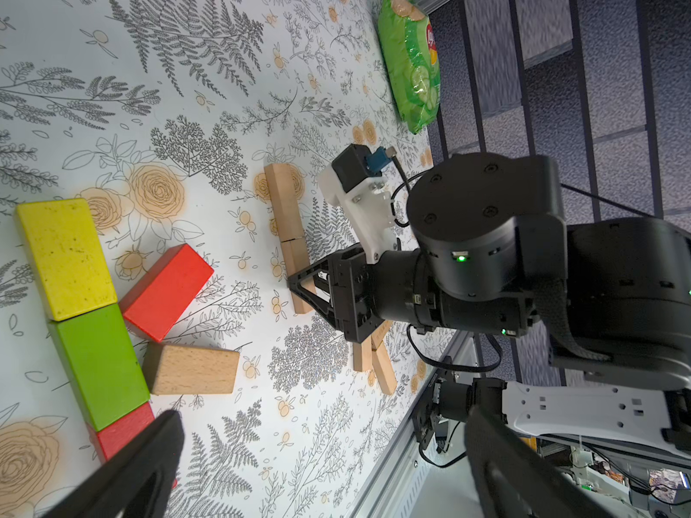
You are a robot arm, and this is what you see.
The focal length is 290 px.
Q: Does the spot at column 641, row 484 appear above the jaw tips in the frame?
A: No.
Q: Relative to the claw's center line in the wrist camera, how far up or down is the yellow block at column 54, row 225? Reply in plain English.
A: Should be 3.3 centimeters up.
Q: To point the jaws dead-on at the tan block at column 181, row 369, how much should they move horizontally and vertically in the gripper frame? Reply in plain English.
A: The sideways and vertical offset from the gripper's axis to the tan block at column 181, row 369 is 9.3 centimeters left and 6.4 centimeters down.
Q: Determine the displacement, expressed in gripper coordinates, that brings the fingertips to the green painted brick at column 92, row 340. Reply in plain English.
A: You'd move 12.6 centimeters left, 2.4 centimeters down and 6.2 centimeters forward.
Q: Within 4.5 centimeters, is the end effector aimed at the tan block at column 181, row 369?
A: no
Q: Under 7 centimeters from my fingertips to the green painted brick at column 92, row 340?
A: no
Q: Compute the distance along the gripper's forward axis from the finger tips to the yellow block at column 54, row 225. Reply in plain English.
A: 8.2 centimeters or so.
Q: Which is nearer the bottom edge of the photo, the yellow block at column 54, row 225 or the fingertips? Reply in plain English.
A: The fingertips are nearer the bottom of the photo than the yellow block at column 54, row 225.
